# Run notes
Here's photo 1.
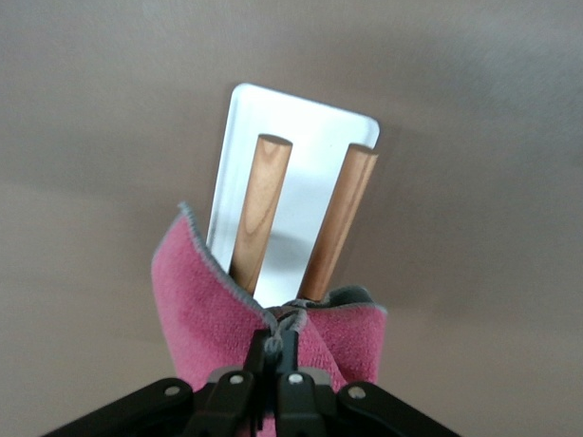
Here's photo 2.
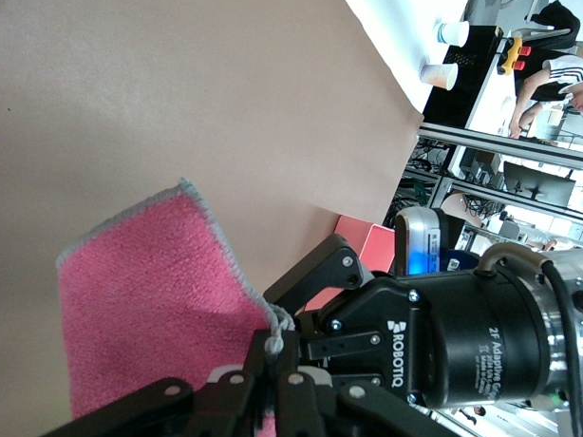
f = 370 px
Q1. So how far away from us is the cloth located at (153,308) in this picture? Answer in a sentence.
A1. It's 17.9 cm away.

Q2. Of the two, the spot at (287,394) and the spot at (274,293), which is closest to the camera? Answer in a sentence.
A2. The closer one is the spot at (287,394).

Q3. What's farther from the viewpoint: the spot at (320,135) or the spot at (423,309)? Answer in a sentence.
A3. That's the spot at (320,135).

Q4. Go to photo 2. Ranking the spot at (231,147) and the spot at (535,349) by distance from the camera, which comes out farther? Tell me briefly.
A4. The spot at (231,147), by depth.

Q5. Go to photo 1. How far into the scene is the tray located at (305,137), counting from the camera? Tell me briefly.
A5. Close to 27.0 cm.

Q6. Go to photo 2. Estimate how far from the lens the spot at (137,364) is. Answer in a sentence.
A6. That's 18.4 cm.

